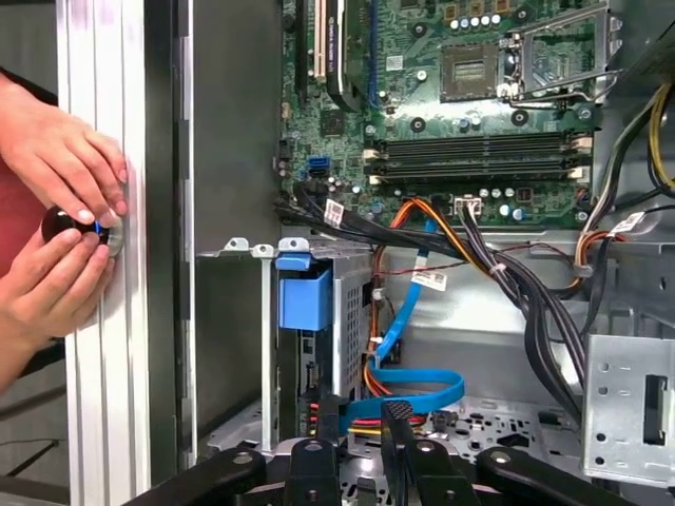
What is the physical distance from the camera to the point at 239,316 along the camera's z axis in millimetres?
316

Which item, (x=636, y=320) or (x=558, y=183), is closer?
(x=636, y=320)

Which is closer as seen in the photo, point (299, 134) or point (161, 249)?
point (161, 249)

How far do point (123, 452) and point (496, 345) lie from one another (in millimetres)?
423

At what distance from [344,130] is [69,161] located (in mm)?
274

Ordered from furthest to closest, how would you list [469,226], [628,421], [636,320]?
[469,226], [636,320], [628,421]

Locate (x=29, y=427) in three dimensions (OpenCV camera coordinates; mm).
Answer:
(-1218, 677, 1648)

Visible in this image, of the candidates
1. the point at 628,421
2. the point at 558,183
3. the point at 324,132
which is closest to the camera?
the point at 628,421

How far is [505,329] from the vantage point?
336 mm

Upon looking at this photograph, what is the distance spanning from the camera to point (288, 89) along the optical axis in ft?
1.209

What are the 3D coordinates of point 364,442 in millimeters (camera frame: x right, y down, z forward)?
(19, 119, 268)

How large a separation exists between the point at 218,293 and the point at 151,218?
0.075 metres

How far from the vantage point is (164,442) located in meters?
0.232

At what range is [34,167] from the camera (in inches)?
15.77

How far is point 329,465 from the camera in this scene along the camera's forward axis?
102 mm

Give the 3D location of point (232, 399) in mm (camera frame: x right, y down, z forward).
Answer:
(-72, 99, 293)

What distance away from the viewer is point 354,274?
0.834 feet

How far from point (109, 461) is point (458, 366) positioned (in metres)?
0.414

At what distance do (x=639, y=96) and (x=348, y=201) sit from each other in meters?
0.222

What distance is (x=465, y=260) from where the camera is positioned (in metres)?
0.281

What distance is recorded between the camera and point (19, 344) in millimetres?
485

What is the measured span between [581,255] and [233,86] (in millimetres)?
262

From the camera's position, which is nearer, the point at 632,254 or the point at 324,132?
the point at 632,254
